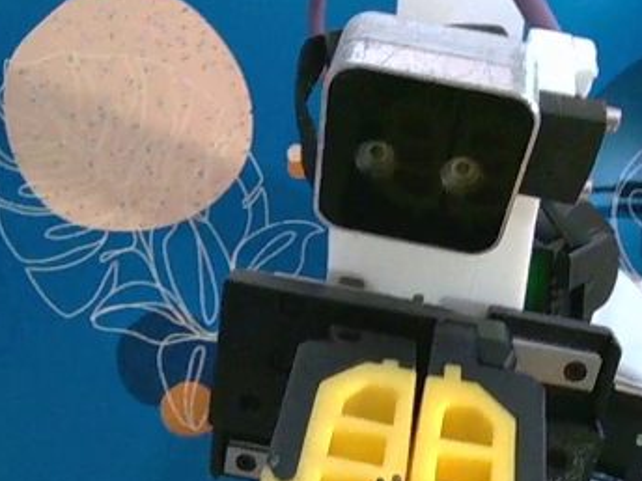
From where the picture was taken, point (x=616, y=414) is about 47cm away.
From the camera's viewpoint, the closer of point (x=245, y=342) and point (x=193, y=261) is point (x=245, y=342).
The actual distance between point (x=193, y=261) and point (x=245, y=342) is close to 59cm.
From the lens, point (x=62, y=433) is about 79cm away.
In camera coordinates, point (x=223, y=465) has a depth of 20cm.
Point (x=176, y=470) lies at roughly 79cm from the camera.
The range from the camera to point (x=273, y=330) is 18cm.
